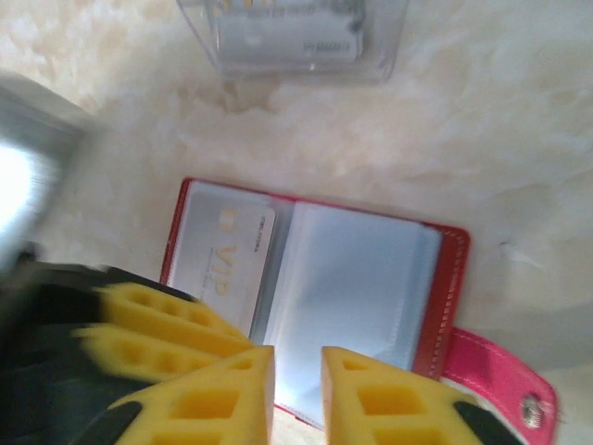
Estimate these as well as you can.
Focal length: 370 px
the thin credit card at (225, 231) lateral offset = 3.8 centimetres to the left
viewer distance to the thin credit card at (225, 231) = 19.7 centimetres
